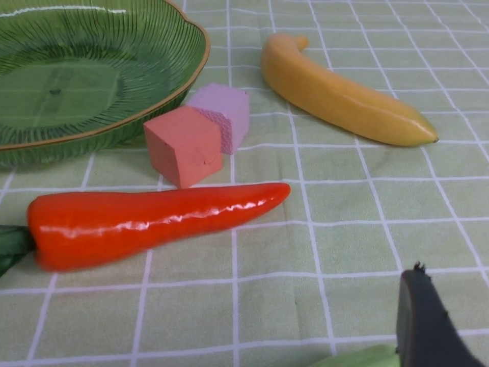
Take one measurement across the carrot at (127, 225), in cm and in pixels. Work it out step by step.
Real size ≈ 12.5 cm
Edge pixels: (32, 235), (268, 211)
Size in pixels = √((268 - 32)² + (235 - 211)²) = 237 px
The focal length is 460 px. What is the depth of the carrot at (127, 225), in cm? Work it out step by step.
Distance from the camera = focal length × real size / size in pixels = 460 × 12.5 / 237 = 24.3 cm
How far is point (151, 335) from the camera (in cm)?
22.7
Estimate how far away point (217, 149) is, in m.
0.307
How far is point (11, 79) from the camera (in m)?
0.391
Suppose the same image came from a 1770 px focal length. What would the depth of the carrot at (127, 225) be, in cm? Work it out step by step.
Distance from the camera = focal length × real size / size in pixels = 1770 × 12.5 / 237 = 93.4 cm
